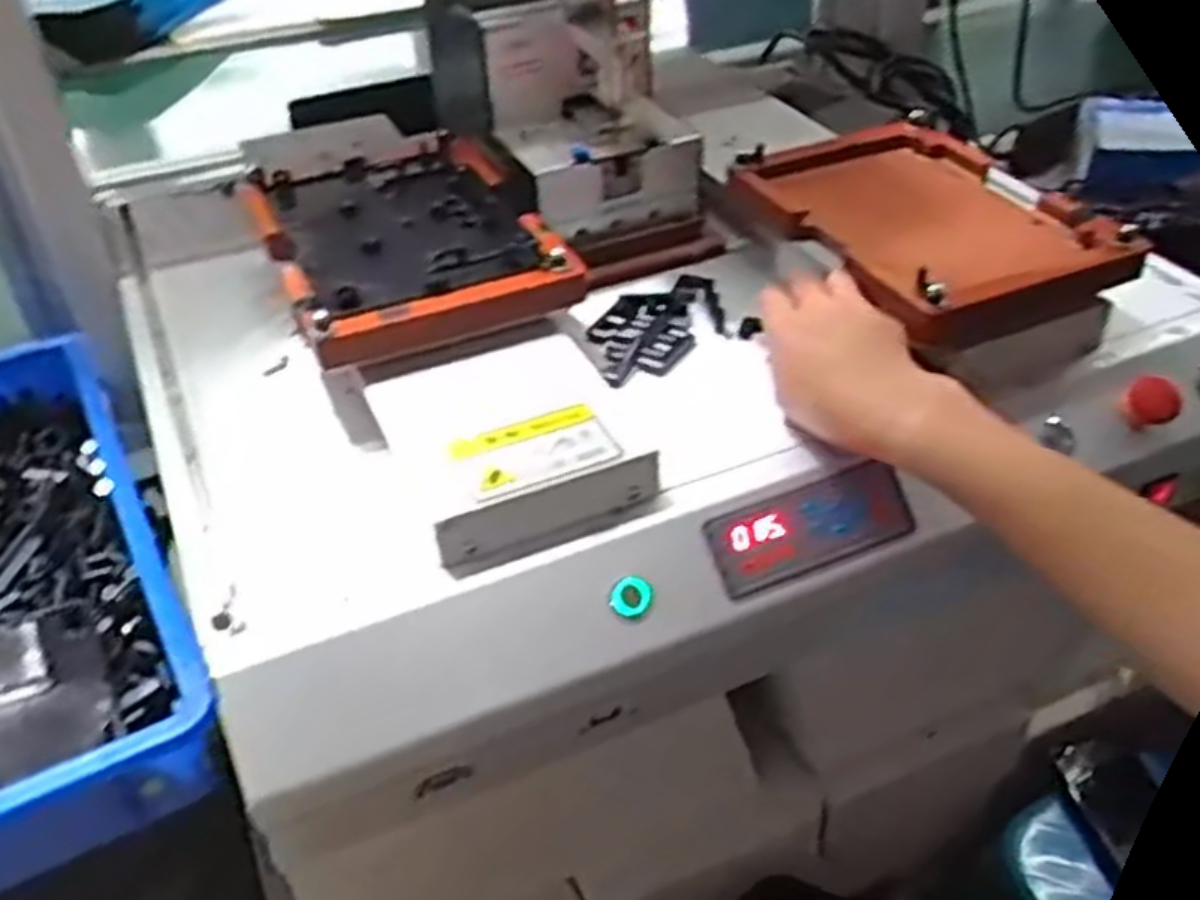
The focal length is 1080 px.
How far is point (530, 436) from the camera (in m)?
0.552
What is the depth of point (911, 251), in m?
0.670
